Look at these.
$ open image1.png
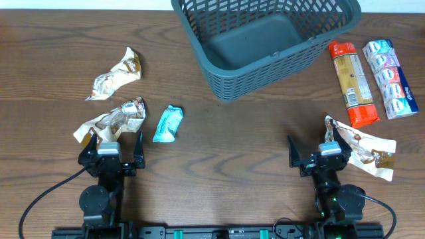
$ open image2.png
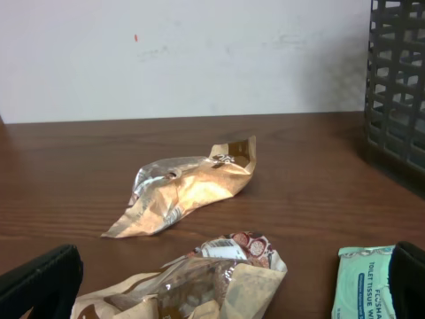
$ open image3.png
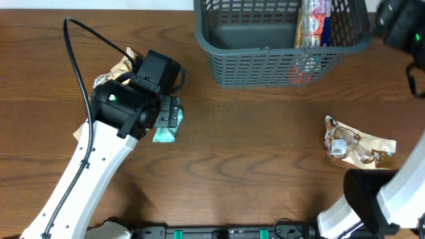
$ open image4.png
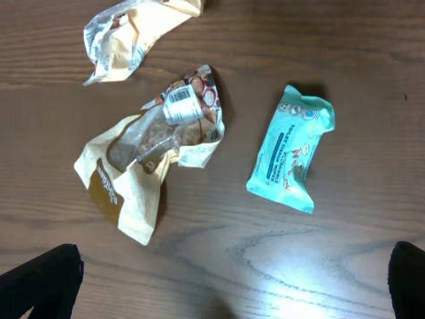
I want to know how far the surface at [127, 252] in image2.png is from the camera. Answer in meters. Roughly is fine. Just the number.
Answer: 0.32
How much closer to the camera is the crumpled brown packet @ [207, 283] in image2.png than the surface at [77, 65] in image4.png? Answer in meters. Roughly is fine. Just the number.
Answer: 0.17
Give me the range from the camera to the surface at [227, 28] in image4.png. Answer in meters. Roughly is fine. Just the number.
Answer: 0.34
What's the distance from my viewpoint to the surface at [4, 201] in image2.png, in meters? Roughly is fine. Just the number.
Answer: 0.41
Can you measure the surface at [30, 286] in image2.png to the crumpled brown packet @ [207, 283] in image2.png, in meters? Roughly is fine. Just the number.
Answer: 0.17
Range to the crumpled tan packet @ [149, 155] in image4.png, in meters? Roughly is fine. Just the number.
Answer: 0.33
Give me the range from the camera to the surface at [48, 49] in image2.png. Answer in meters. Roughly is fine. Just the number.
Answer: 0.58
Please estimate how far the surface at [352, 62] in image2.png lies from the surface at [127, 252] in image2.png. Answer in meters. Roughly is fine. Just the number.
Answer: 0.52
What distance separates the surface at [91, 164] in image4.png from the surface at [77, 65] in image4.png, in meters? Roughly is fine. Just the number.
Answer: 0.14
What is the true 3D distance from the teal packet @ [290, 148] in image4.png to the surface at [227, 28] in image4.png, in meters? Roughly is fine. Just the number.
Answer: 0.17
